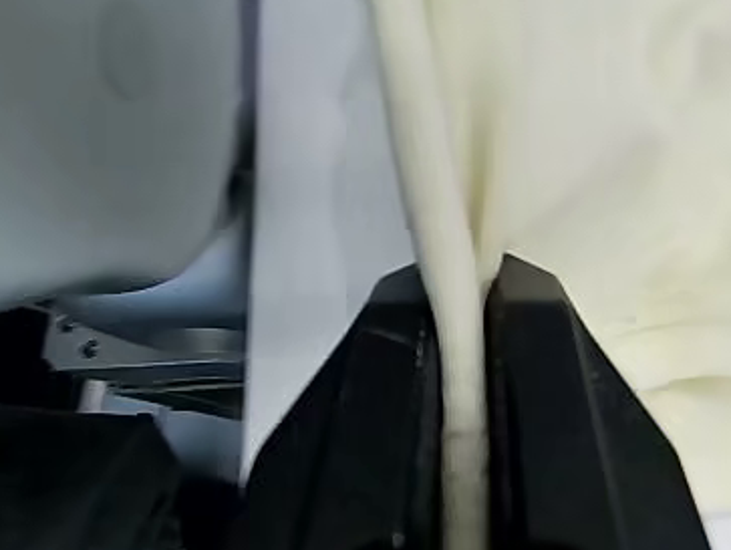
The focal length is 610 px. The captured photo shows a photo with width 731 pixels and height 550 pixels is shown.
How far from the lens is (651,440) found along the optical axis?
0.059 metres

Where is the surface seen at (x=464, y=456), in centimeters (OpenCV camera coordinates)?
(1.1, 2.0, 6.8)

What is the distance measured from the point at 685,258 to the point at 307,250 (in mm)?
129

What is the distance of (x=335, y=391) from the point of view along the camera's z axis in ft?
0.217

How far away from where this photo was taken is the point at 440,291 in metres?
0.074

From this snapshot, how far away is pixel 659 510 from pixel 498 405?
1.8cm

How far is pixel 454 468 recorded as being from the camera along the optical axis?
6.8 centimetres

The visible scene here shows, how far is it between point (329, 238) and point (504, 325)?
6.28 inches

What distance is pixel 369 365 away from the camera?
67 mm

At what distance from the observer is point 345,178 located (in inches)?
9.03

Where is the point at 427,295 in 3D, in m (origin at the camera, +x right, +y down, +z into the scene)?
(0.008, 0.002, 0.074)

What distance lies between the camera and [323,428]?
0.208ft

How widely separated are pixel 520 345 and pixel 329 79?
201 mm

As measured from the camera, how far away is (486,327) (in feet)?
0.238

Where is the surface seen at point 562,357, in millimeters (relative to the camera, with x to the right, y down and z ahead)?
(21, 9, 64)

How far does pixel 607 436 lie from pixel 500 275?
0.079 feet

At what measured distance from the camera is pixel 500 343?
67 millimetres
